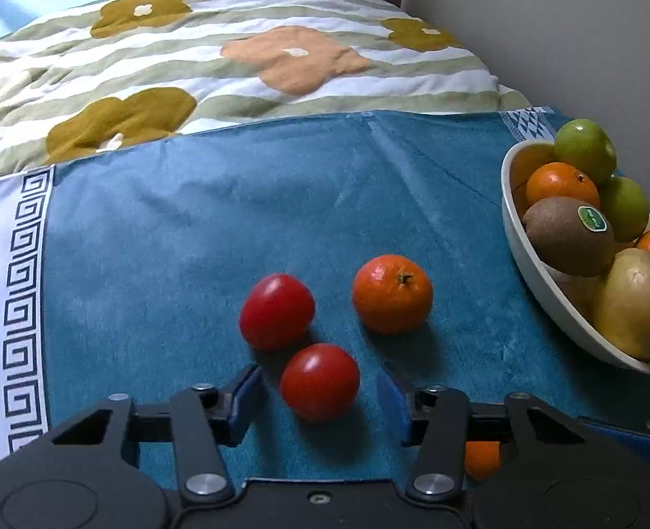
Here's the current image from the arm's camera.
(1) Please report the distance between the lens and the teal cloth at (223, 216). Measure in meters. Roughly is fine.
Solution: About 0.21 meters.
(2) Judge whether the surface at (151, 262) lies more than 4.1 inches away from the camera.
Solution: yes
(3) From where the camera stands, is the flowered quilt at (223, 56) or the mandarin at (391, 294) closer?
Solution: The mandarin is closest.
